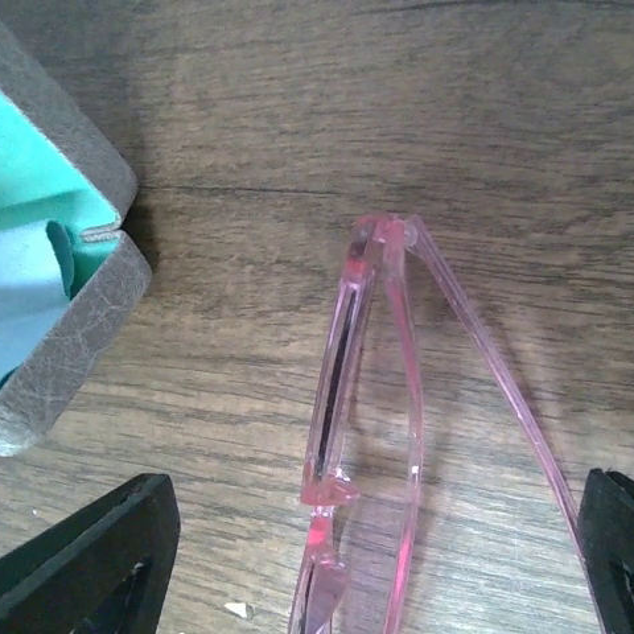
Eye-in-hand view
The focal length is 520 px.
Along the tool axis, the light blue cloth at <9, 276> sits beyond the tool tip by 7.2 cm.
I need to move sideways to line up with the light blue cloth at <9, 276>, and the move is 11.2 cm to the left.
